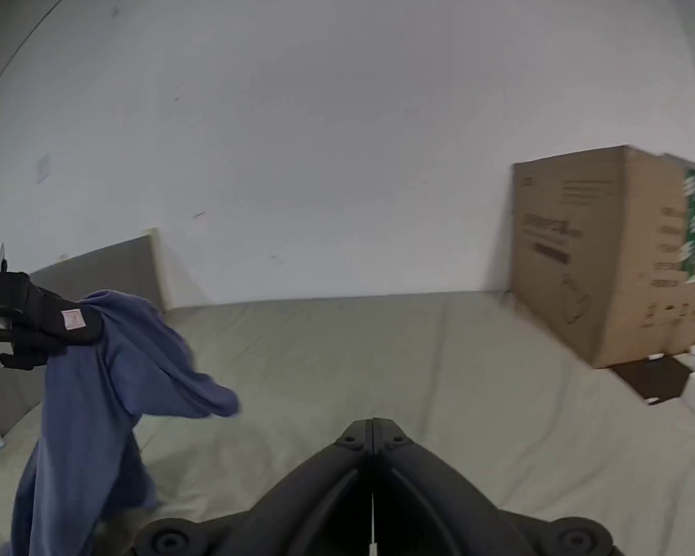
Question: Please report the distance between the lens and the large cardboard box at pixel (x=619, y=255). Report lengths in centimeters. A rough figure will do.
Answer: 43 centimeters

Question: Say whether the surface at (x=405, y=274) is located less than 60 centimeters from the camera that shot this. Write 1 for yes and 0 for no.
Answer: 0

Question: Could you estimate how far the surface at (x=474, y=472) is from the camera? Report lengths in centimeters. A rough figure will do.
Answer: 32 centimeters

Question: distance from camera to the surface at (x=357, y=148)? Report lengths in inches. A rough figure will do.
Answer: 40 inches

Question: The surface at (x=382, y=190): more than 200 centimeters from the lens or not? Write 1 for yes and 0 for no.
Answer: 0

